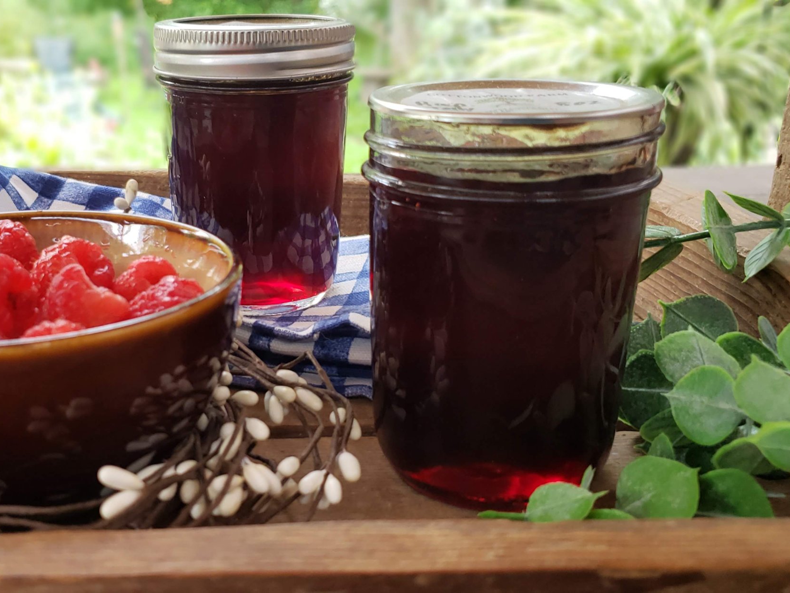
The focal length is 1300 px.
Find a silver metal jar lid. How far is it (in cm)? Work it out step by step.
Position in the image: (514, 114)
Edges: (372, 114), (660, 111)
Size in the image = sqrt((660 - 372)**2 + (114 - 111)**2) = 288 px
Real size ~ 6.5 cm
Distance from the camera = focal length * real size / size in the image = 1300 * 6.5 / 288 = 29.3 cm
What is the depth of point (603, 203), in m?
0.293
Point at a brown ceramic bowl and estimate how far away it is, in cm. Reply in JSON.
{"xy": [12, 381], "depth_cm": 27.3}
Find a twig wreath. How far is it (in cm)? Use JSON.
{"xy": [126, 498], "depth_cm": 28.2}
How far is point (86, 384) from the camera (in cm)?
27.9
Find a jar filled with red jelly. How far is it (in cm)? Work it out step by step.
Position in the image: (502, 278)
Edges: (477, 505), (525, 81)
Size in the image = sqrt((525 - 477)**2 + (505 - 81)**2) = 427 px
Real size ~ 10.0 cm
Distance from the camera = focal length * real size / size in the image = 1300 * 10.0 / 427 = 30.4 cm
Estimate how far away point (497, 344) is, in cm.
30.7
